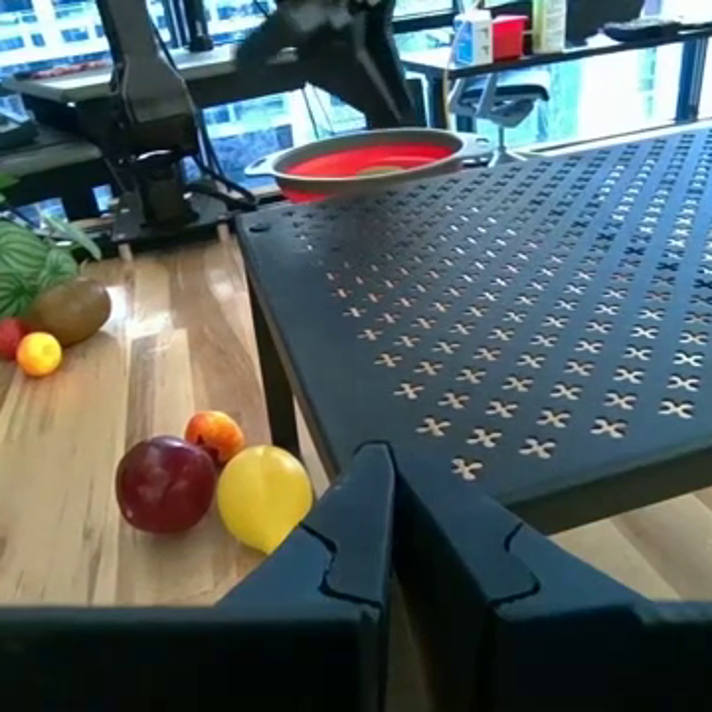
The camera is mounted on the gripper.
Compute the offset of the dark red apple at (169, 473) from the fingertips (where they meet when closed) in the camera frame, x right, y down, z forward, in cm. -> (-9.0, 3.5, 19.2)
